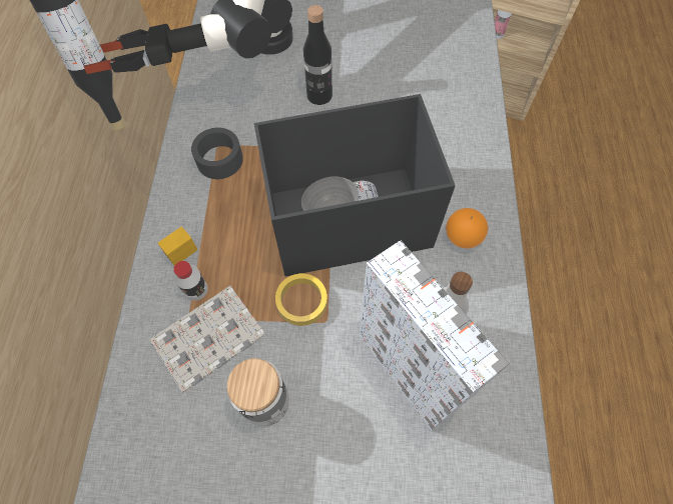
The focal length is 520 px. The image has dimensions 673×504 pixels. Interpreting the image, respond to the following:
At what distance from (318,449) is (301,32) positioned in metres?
0.993

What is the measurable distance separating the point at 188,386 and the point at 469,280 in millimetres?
515

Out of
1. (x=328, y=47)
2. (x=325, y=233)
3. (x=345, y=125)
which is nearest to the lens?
(x=325, y=233)

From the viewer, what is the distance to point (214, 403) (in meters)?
0.904

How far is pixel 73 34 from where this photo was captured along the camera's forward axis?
36.99 inches

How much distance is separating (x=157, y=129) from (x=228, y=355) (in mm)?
1029

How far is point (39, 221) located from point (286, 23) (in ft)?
2.336

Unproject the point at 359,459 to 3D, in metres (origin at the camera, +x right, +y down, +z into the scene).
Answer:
(0.037, 0.344, 0.862)

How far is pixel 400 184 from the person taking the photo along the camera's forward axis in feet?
3.610

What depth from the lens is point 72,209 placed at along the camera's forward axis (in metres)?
1.186

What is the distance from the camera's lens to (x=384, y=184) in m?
1.101

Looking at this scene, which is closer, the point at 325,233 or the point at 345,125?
the point at 325,233

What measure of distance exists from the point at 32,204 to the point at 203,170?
0.346 meters

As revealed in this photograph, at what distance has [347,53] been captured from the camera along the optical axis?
1277mm

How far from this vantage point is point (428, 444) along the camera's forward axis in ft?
2.860

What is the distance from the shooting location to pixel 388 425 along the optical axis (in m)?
0.886

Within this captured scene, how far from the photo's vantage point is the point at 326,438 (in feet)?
2.877

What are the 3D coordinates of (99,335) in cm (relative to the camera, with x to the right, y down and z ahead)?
(-61.7, 21.8, 134.1)

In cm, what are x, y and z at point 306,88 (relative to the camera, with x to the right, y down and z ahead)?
(-6.7, -37.3, 118.2)

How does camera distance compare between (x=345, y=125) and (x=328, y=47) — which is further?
(x=328, y=47)

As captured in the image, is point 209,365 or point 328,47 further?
point 328,47

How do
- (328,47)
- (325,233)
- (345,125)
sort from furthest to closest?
(328,47)
(345,125)
(325,233)

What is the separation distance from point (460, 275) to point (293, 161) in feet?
1.385
